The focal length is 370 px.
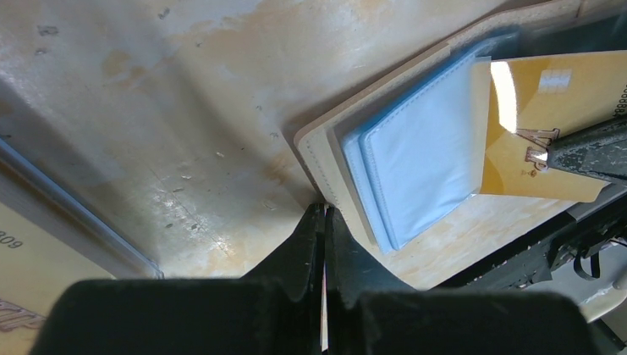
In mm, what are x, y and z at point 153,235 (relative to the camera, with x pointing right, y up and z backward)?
(-54, -20, -125)

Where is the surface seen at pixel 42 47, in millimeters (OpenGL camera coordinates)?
(-55, 26, -75)

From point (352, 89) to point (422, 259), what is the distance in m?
0.160

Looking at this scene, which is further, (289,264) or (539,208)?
(539,208)

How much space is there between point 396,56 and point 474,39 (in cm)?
2.8

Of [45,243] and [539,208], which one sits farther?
[539,208]

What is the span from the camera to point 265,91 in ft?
0.336

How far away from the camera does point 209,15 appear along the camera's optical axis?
83mm

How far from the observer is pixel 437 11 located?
106 millimetres

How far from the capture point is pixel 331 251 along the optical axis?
3.80 inches

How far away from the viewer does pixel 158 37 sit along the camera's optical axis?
82mm

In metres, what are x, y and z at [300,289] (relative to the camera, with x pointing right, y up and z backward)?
(-0.002, -0.021, -0.070)

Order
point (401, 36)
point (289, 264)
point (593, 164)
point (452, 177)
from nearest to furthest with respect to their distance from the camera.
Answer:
point (289, 264), point (401, 36), point (593, 164), point (452, 177)

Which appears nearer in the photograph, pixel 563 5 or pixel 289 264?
pixel 289 264

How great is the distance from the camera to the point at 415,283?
26.5 cm

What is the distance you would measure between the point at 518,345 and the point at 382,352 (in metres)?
0.011

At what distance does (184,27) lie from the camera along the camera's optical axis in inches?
3.25

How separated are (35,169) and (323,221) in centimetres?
8.1

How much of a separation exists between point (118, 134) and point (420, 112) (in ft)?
0.302

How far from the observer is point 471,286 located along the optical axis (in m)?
0.325

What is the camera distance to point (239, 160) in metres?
0.117

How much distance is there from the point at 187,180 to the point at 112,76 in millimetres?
39

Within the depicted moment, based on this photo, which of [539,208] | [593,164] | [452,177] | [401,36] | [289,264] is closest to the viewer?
[289,264]
